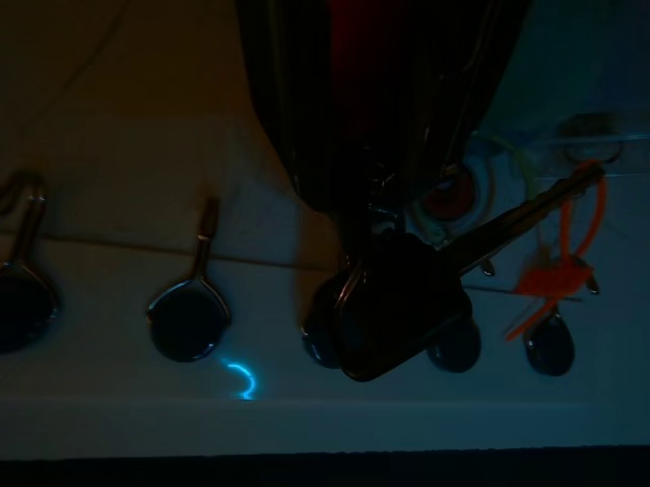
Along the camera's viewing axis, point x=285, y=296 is thirteen centimetres out.
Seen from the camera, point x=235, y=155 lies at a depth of twelve centimetres.
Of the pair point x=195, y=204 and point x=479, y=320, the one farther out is point x=479, y=320.
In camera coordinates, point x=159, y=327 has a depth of twelve centimetres.
